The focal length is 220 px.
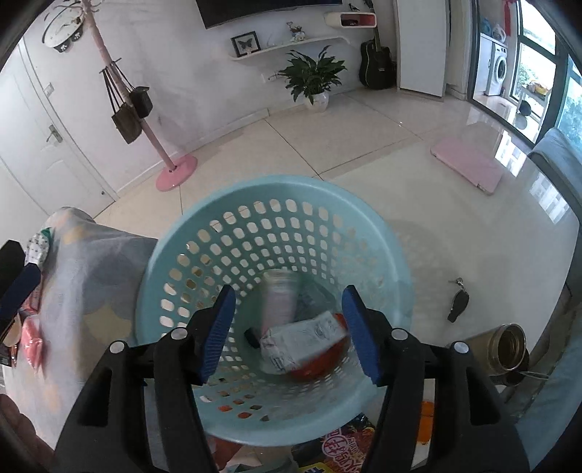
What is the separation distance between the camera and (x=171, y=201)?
1.312 metres

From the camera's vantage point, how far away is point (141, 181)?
1.566 m

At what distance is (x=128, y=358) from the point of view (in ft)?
0.179

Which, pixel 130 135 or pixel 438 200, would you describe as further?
pixel 130 135

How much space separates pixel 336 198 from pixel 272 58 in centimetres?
167.2

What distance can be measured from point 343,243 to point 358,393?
169 mm

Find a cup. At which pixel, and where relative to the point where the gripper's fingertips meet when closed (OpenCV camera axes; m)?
(278, 302), offset (-0.018, 0.062, 0.192)

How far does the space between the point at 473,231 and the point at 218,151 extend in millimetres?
1582

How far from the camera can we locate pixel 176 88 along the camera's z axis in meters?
1.181

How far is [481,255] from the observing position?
0.367m

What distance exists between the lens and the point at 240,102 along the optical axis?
147.9 cm

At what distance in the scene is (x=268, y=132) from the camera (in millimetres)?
1500

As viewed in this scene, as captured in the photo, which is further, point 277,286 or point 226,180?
point 226,180

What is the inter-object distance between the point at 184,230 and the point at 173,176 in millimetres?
1439

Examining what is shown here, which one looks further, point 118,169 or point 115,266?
point 118,169

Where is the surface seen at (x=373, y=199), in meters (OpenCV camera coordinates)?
(0.199, -0.088, 0.506)

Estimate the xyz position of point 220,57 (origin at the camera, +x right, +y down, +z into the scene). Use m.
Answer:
(-0.490, -1.247, 1.138)

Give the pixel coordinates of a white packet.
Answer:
(302, 342)

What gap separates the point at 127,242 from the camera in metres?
0.218
